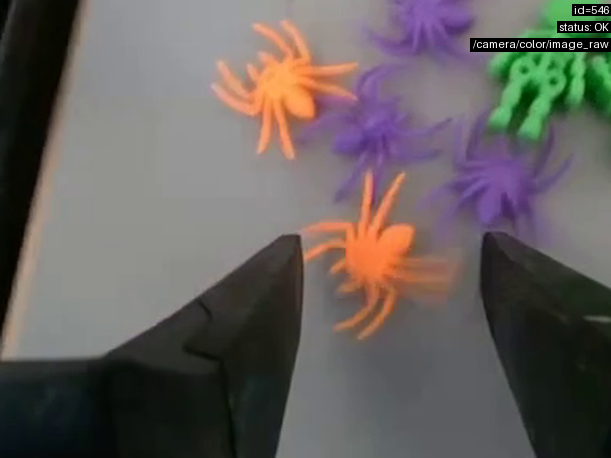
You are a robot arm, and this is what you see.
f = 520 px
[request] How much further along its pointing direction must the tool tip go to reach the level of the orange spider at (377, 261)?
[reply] 6 millimetres
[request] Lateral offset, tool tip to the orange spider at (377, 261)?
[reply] left 4 millimetres
